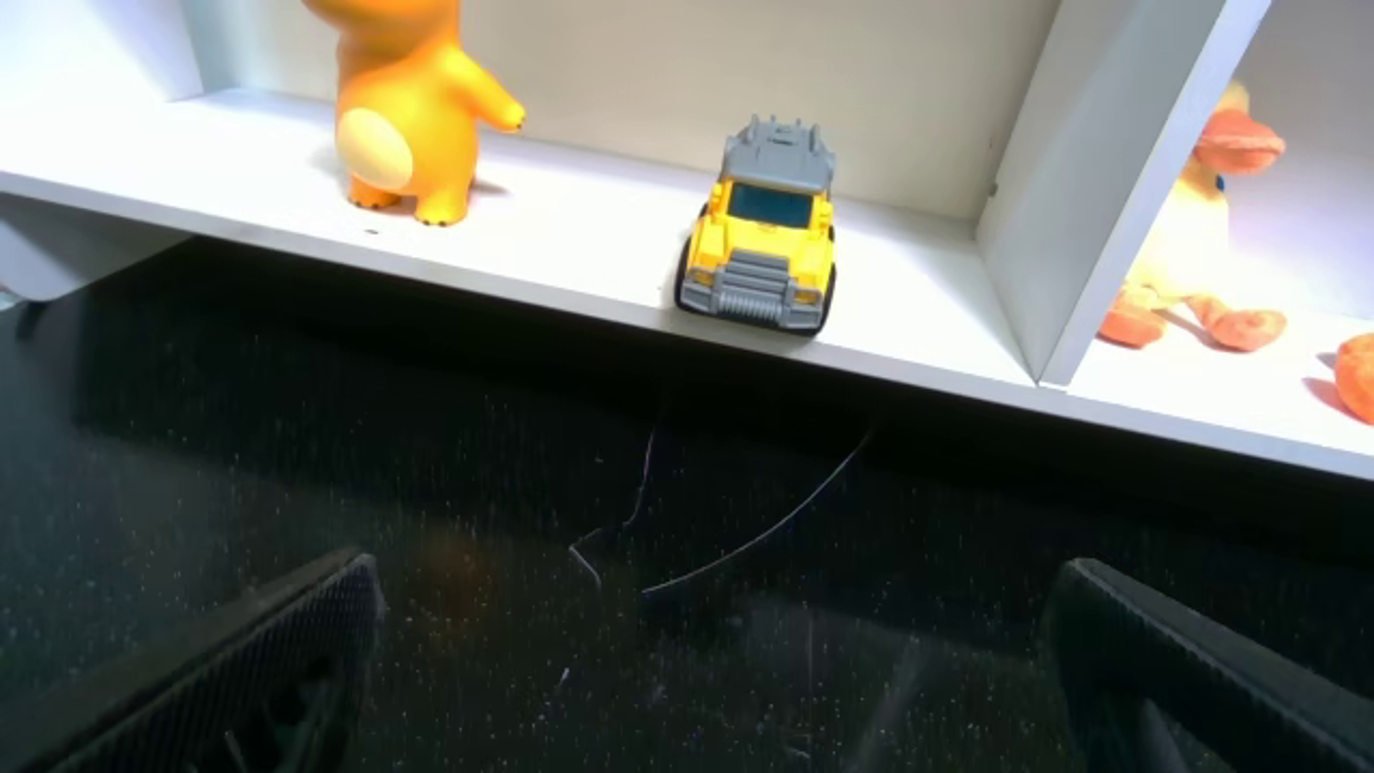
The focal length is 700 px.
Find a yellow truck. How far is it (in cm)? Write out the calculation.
Position in the image: (765, 226)
Edge pixels: (703, 208), (833, 235)
Size in the image = √((833 − 703)² + (235 − 208)²) = 133 px
Real size ≈ 5.2 cm
Depth = focal length × real size ÷ size in the image = 700 × 5.2 ÷ 133 = 27.4 cm
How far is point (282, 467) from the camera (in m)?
0.327
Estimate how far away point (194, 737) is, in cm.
6.5
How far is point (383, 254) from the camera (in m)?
0.319
